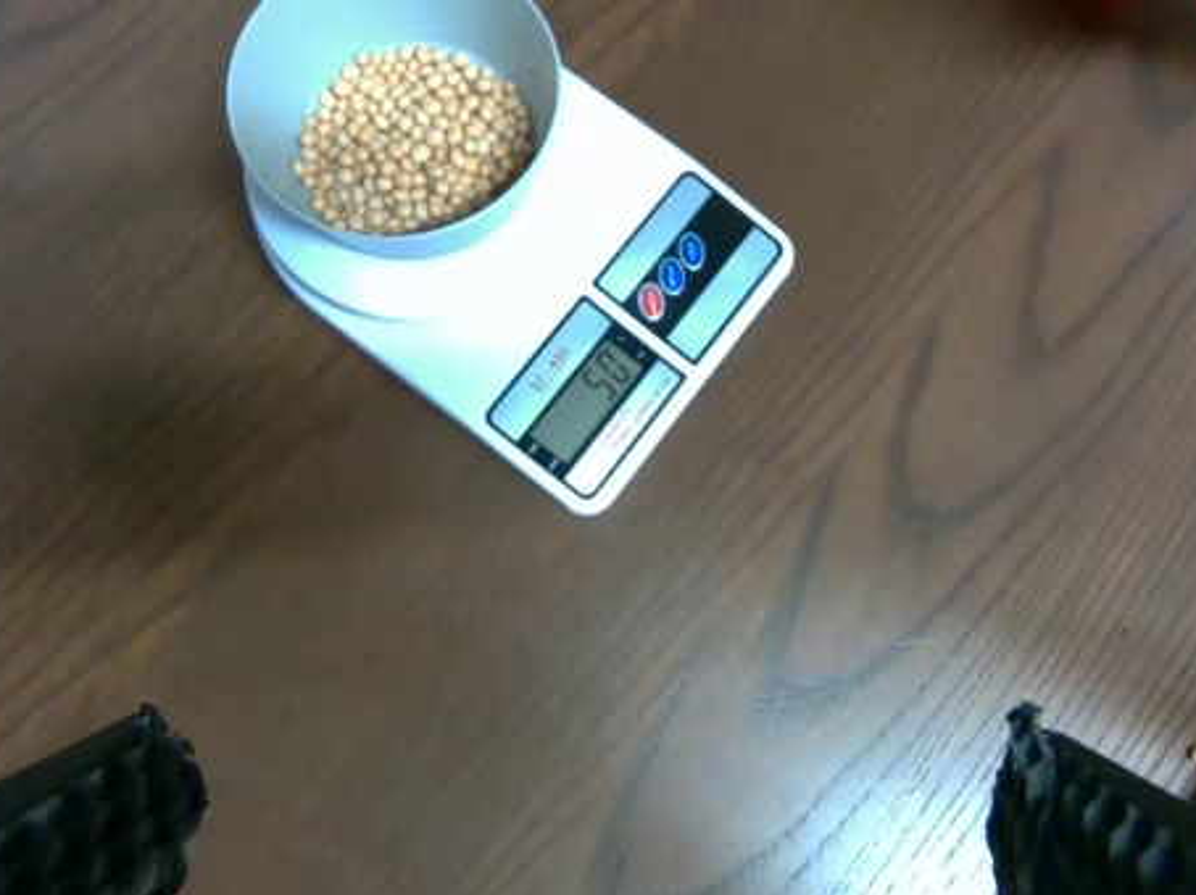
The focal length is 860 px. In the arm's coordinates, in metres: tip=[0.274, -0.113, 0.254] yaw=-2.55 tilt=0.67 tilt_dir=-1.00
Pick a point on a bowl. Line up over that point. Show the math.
Bowl: at (317, 43)
Going straight down, the gripper lands at: (586, 688)
Gap right in the image ≈ -0.110 m
Gap up in the image ≈ 0.249 m
Image right, in the arm's axes = (cos(yaw), sin(yaw)) = (cos(-2.55), sin(-2.55)) = (-0.830, -0.558)
Image up, in the arm's axes = (-sin(yaw), cos(yaw)) = (0.558, -0.830)
Move = gap right * image right + gap up * image up = -0.110 * (-0.830, -0.558) + 0.249 * (0.558, -0.830) = (0.230, -0.145) m
Target = tip + move = (0.274, -0.113) + (0.230, -0.145) = (0.504, -0.258) m
Distance to move = sqrt(0.230^2 + (-0.145)^2) = 0.272 m
Lined up to begin with (within 0.02 m)? 0.272 >= 0.02, so no
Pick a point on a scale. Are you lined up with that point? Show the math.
Scale: at (557, 330)
Going straight down, the gripper lands at: (586, 688)
Gap right in the image ≈ -0.014 m
Gap up in the image ≈ 0.146 m
Image right, in the arm's axes = (cos(yaw), sin(yaw)) = (cos(-2.55), sin(-2.55)) = (-0.830, -0.558)
Image up, in the arm's axes = (-sin(yaw), cos(yaw)) = (0.558, -0.830)
Move = gap right * image right + gap up * image up = -0.014 * (-0.830, -0.558) + 0.146 * (0.558, -0.830) = (0.093, -0.113) m
Target = tip + move = (0.274, -0.113) + (0.093, -0.113) = (0.367, -0.226) m
Distance to move = sqrt(0.093^2 + (-0.113)^2) = 0.146 m
Lined up (within 0.02 m)? 0.146 >= 0.02, so no
